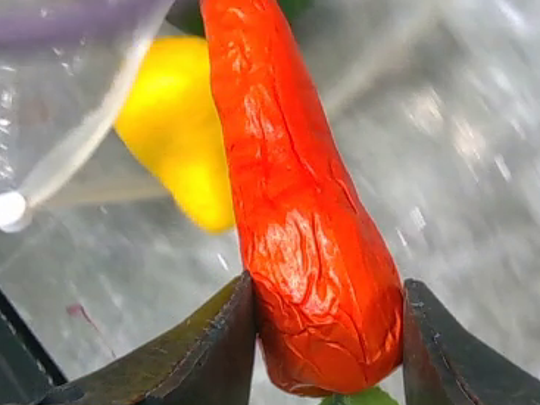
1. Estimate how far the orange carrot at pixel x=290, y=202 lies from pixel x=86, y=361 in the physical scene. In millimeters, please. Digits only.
240
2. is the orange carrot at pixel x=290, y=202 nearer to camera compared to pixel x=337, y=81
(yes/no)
Yes
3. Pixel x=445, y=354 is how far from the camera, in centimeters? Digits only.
8.9
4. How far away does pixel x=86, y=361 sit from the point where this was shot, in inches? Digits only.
13.3
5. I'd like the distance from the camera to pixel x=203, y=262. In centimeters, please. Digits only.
31.9
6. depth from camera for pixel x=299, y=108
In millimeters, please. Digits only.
158
